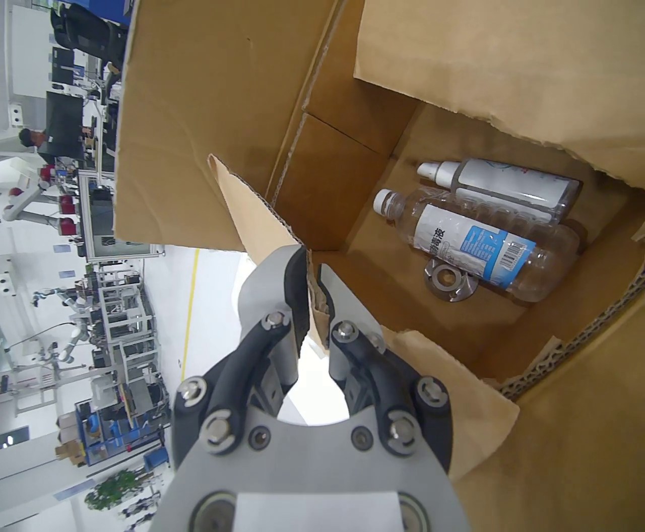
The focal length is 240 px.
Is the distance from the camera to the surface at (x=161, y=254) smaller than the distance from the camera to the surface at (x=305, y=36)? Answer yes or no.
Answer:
No.
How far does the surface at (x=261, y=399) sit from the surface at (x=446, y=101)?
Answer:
Straight-line distance, the surface at (x=446, y=101) to the surface at (x=261, y=399): 217 mm.
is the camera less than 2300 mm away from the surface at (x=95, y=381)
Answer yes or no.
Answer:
No.
